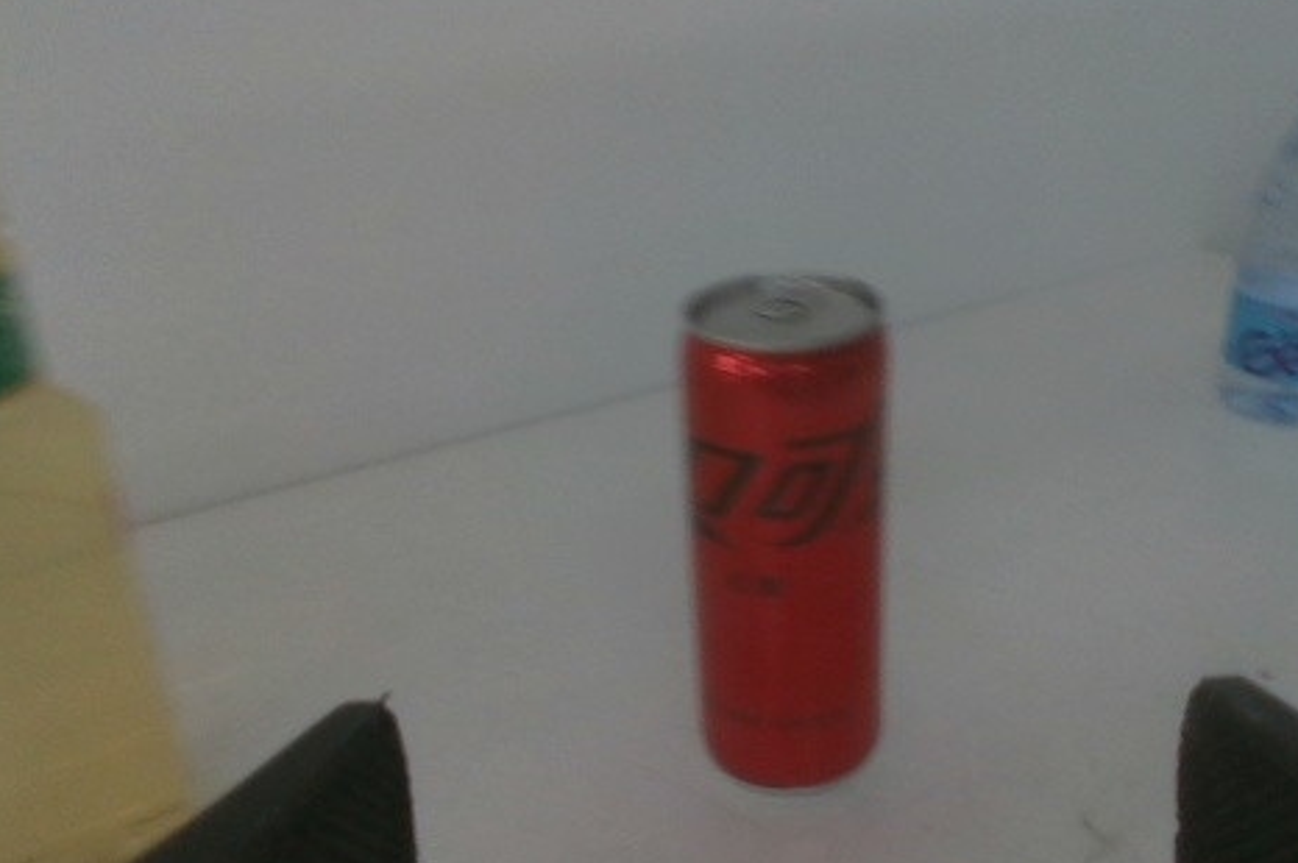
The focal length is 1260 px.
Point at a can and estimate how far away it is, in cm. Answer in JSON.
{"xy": [784, 527], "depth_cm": 32.2}
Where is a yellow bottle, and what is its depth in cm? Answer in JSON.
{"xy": [1, 544], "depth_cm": 29.2}
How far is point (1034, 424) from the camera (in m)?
0.61
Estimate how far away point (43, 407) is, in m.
0.29
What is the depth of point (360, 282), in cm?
56.6
